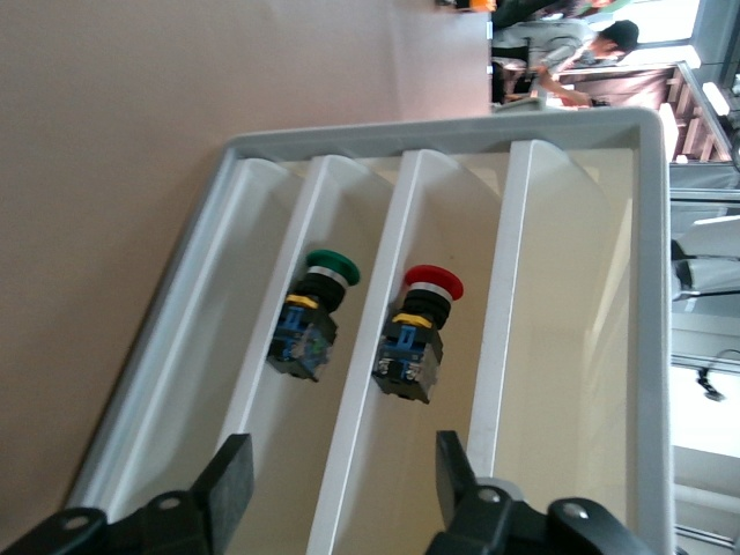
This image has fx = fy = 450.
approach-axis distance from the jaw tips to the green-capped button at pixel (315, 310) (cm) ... 9.8
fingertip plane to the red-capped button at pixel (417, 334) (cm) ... 8.8
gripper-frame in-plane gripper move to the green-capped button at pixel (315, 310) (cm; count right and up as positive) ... -2.4, 3.8
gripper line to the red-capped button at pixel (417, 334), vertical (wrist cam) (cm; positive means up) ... 2.6
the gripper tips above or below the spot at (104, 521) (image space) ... above
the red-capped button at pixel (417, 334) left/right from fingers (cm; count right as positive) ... 3.5
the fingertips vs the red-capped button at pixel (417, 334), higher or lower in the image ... lower
